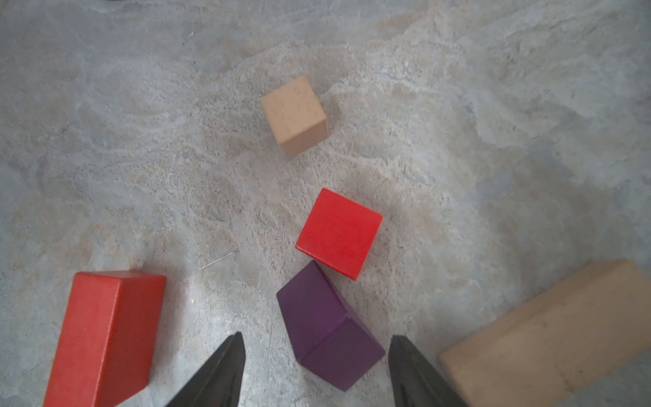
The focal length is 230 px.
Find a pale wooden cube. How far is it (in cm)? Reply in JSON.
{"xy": [296, 116], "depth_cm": 12.5}
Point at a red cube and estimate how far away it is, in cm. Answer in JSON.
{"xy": [338, 232], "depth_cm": 10.3}
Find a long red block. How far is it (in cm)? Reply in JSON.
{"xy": [105, 338], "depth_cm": 10.9}
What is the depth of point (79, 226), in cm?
15.7
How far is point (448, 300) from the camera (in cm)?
11.8
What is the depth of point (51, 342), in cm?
14.5
